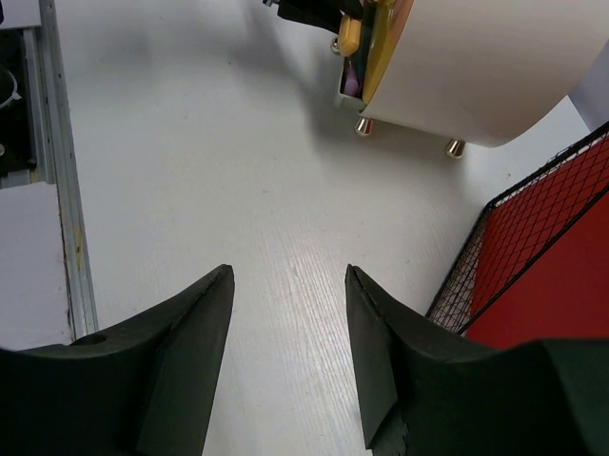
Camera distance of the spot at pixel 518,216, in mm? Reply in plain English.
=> The spot at pixel 518,216 has a depth from the camera of 397 mm.
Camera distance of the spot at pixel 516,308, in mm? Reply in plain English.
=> The spot at pixel 516,308 has a depth from the camera of 336 mm.
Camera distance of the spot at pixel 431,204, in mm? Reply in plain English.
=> The spot at pixel 431,204 has a depth from the camera of 470 mm.
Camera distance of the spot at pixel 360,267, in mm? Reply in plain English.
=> The spot at pixel 360,267 has a depth from the camera of 429 mm.
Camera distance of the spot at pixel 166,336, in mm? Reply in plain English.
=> The spot at pixel 166,336 has a depth from the camera of 79 mm.
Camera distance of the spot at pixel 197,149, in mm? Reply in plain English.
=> The spot at pixel 197,149 has a depth from the camera of 452 mm.
